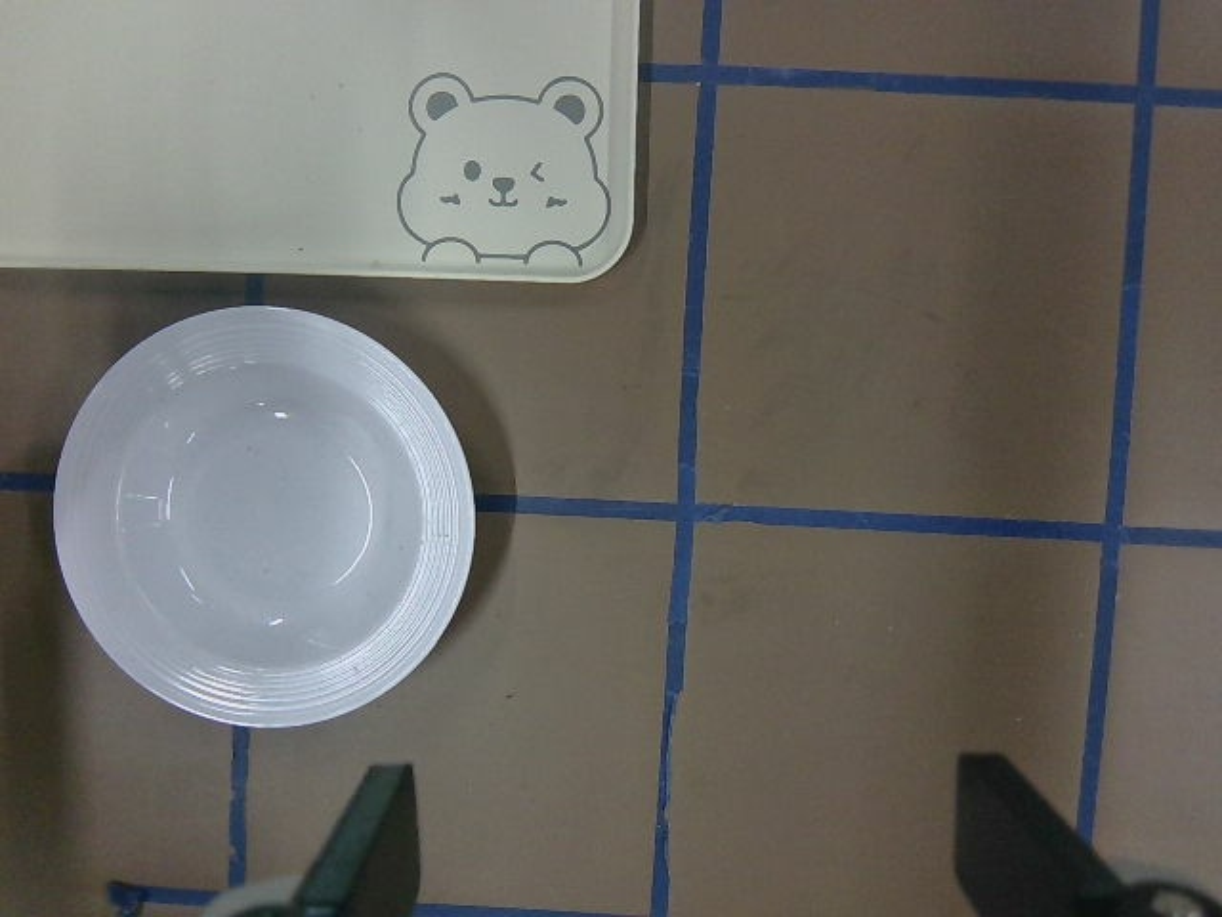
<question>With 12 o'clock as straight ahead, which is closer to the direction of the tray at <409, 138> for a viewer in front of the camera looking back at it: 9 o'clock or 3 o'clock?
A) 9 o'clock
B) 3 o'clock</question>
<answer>B</answer>
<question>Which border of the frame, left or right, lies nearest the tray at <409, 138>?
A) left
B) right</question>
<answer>A</answer>
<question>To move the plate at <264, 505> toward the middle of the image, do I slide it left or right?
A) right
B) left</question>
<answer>A</answer>
